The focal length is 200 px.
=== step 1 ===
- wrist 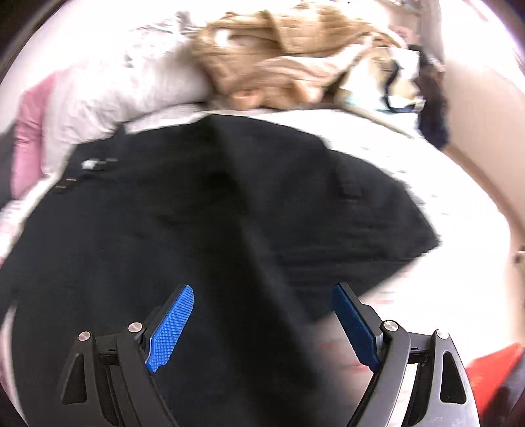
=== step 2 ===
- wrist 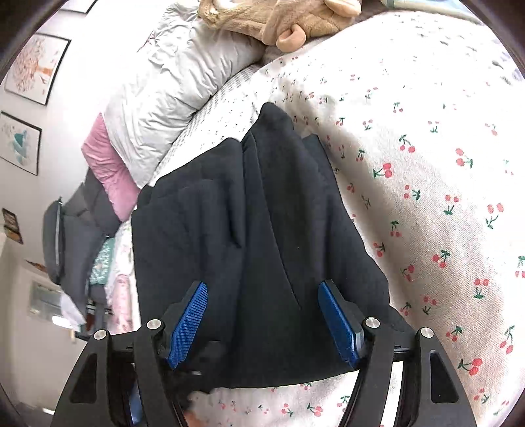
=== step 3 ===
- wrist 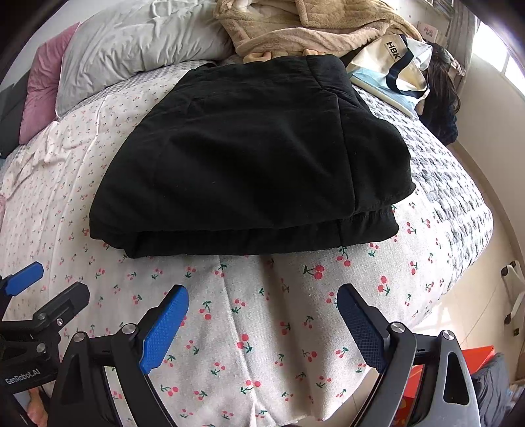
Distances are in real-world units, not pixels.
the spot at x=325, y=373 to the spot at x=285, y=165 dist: 16.2 centimeters
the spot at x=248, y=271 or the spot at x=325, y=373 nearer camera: the spot at x=325, y=373
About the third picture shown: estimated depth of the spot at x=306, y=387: 12.7 centimeters
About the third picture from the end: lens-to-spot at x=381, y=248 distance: 19.6 centimeters
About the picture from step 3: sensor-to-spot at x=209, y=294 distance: 16.9 centimeters
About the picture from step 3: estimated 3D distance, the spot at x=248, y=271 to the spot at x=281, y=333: 6.2 centimeters
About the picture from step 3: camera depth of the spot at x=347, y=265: 16.4 centimeters
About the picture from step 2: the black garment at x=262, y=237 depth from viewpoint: 15.0 centimeters
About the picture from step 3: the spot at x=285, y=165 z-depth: 12.3 centimeters
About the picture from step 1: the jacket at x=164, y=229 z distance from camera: 24.8 centimeters
